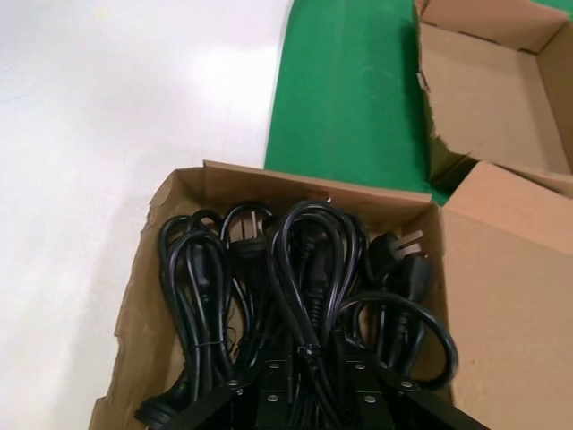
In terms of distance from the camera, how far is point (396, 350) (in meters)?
0.236

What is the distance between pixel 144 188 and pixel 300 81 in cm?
19.2

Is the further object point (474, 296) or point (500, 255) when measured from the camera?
point (500, 255)

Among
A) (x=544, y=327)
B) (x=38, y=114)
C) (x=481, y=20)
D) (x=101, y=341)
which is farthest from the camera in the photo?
(x=481, y=20)

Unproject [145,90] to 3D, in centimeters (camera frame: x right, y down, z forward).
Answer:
(-13.6, -12.1, 33.2)

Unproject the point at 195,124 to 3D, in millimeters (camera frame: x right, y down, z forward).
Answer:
(-87, -87, 327)

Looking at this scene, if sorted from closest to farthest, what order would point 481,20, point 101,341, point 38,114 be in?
1. point 101,341
2. point 38,114
3. point 481,20

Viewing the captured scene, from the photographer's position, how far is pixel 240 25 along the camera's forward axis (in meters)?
0.390

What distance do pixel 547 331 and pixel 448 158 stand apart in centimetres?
16.0

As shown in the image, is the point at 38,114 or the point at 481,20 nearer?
the point at 38,114

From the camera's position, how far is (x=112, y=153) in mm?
300

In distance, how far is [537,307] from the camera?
280mm

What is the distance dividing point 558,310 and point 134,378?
12.95 inches

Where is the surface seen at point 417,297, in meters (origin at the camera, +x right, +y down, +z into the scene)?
(0.091, 0.057, 0.246)

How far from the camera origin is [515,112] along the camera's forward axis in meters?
0.413

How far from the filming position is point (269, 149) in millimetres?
327

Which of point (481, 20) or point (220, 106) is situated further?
point (481, 20)

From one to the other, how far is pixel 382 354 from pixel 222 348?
0.108 metres

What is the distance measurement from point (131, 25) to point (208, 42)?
3.13 inches

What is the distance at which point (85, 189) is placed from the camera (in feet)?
0.929

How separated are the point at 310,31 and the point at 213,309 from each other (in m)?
0.325

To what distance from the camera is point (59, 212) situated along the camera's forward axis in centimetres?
27.2

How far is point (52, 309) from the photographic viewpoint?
24.5 cm
